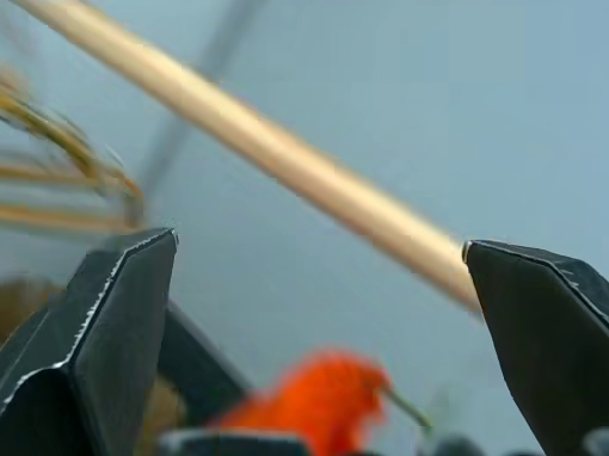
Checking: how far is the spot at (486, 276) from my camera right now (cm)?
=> 10 centimetres
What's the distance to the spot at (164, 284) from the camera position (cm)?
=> 10 centimetres
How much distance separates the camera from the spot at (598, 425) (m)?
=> 0.07 metres
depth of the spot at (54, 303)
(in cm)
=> 7 centimetres
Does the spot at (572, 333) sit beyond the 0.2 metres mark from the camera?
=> no
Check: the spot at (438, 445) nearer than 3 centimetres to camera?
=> no
